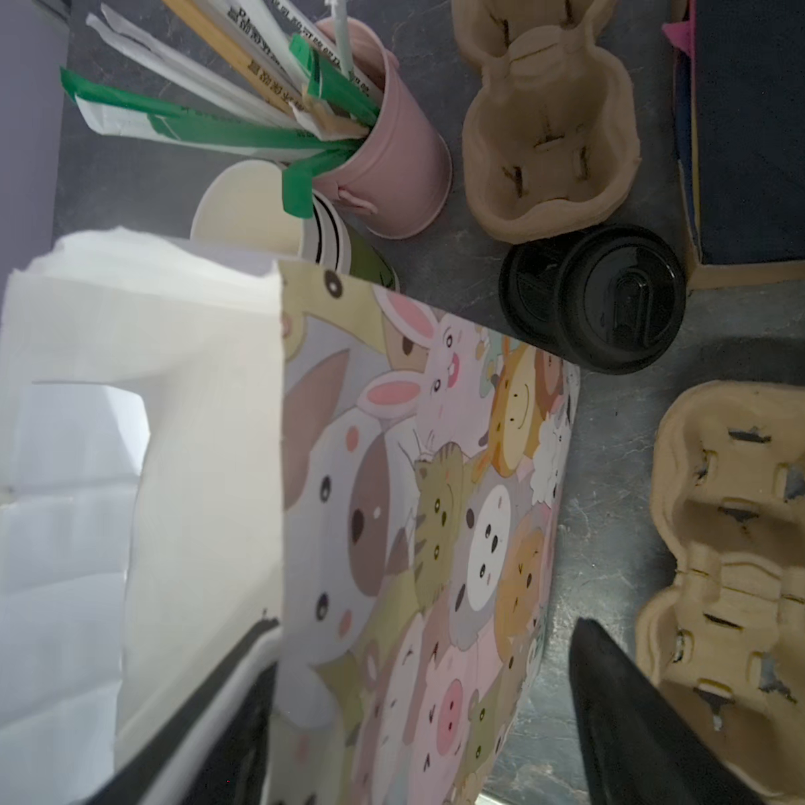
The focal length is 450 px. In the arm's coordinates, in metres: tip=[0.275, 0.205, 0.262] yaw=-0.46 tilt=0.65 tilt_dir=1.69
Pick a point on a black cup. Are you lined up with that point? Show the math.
Black cup: pixel (594, 286)
Going straight down, the gripper lands at: (527, 527)
Gap right in the picture ≈ 0.029 m
Gap up in the picture ≈ 0.122 m
Picture right, in the arm's axes = (cos(yaw), sin(yaw)) = (cos(-0.46), sin(-0.46)) = (0.896, -0.444)
Picture up, in the arm's axes = (-sin(yaw), cos(yaw)) = (0.444, 0.896)
Move = gap right · picture right + gap up · picture up = 0.029 · (0.896, -0.444) + 0.122 · (0.444, 0.896) = (0.080, 0.096) m
Target = tip + move = (0.275, 0.205) + (0.080, 0.096) = (0.355, 0.301) m
Distance to move = √(0.080² + 0.096²) = 0.125 m
Lined up (within 0.02 m)? 0.125 ≥ 0.02, so no
